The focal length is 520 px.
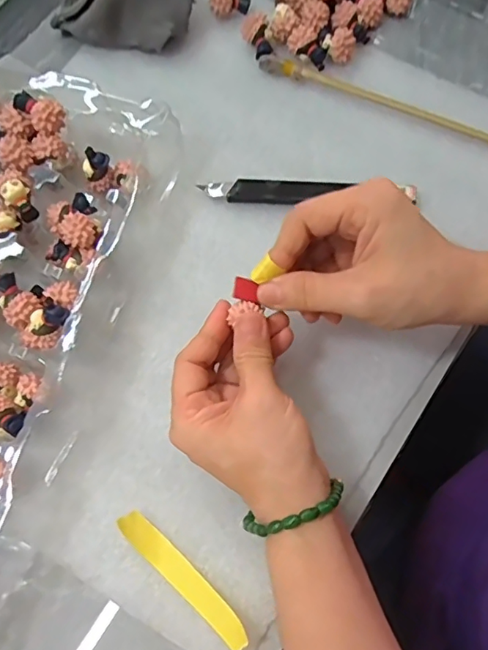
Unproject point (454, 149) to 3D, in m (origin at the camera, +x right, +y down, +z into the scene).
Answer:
(0.145, -0.120, 0.370)

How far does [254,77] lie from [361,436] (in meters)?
0.269

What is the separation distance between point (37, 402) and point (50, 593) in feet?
0.354

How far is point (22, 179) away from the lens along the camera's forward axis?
0.317 meters

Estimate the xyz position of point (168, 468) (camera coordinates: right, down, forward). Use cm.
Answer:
(-4.4, 8.4, 29.6)

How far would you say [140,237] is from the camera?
1.139ft

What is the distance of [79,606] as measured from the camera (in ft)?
0.910

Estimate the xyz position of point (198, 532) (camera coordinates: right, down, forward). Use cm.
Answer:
(-2.6, 11.7, 28.4)

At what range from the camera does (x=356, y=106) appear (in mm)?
384

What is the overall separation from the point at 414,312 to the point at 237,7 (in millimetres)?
293

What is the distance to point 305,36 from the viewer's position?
388 millimetres

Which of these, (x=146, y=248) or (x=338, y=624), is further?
(x=146, y=248)

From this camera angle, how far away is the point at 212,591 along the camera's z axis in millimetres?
271

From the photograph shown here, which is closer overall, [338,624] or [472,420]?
[338,624]

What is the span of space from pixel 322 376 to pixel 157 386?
4.00 inches

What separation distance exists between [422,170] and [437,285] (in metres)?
0.145

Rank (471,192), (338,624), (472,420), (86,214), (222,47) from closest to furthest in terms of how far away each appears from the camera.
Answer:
1. (338,624)
2. (86,214)
3. (471,192)
4. (222,47)
5. (472,420)

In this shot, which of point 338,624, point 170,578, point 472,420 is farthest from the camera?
point 472,420

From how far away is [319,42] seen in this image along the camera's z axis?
15.75 inches

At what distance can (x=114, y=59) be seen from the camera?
15.96 inches

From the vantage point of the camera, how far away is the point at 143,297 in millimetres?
338

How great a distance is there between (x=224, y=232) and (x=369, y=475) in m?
0.181

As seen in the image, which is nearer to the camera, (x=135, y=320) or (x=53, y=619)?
(x=53, y=619)
